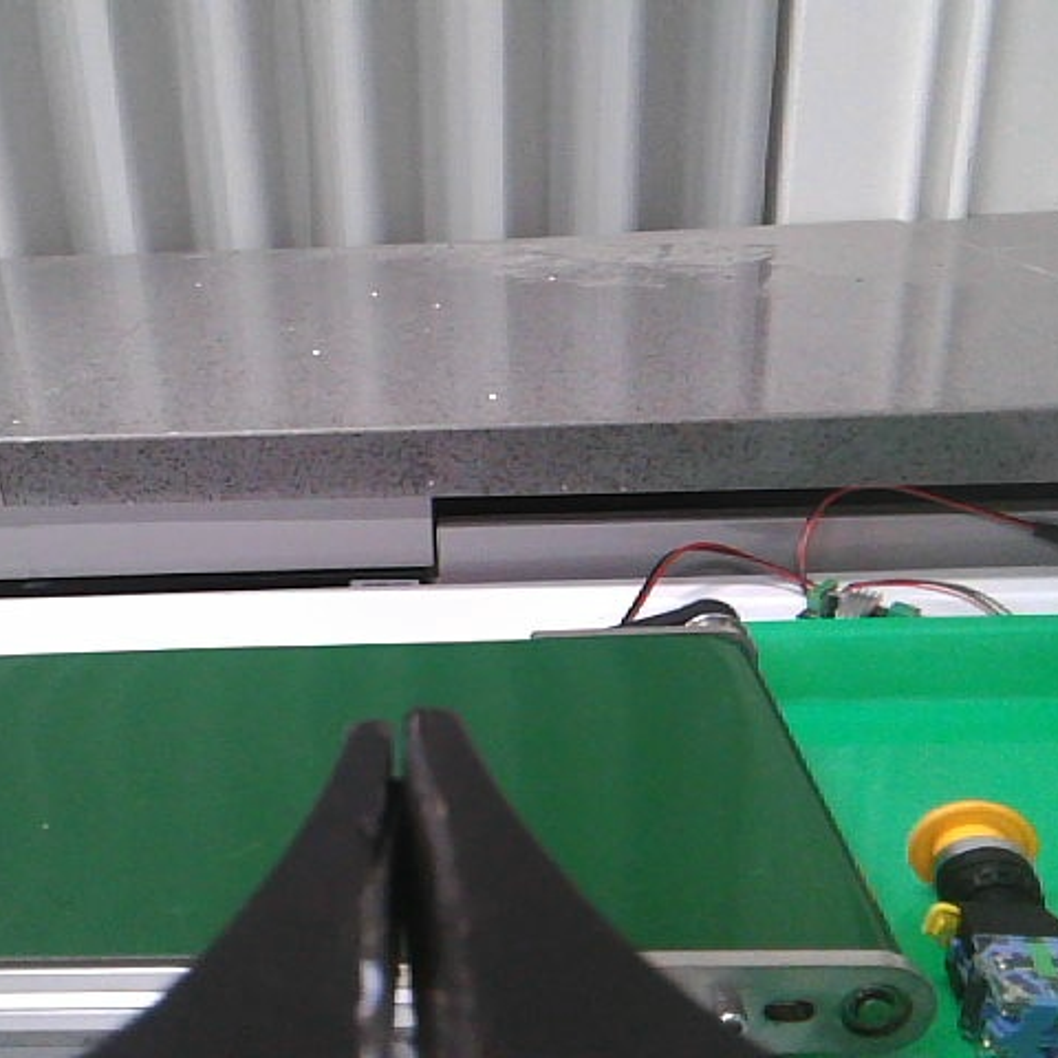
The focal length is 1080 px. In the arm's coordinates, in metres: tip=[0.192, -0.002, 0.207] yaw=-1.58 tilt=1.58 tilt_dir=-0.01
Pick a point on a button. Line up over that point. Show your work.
Button: at (997, 904)
Spot straight below the gripper: below the picture
Error right in the picture ≈ 0.160 m
Error up in the picture ≈ 0.164 m
Picture right, in the arm's axes = (cos(yaw), sin(yaw)) = (cos(-1.58), sin(-1.58)) = (-0.009, -1.000)
Picture up, in the arm's axes = (-sin(yaw), cos(yaw)) = (1.000, -0.009)
Move = error right × picture right + error up × picture up = 0.160 × (-0.009, -1.000) + 0.164 × (1.000, -0.009) = (0.163, -0.161) m
New position = tip + move = (0.192, -0.002) + (0.163, -0.161) = (0.355, -0.163) m
Length of the move = √(0.163² + (-0.161)²) = 0.229 m
Lined up before moving (within 0.02 m)? 0.229 ≥ 0.02, so no
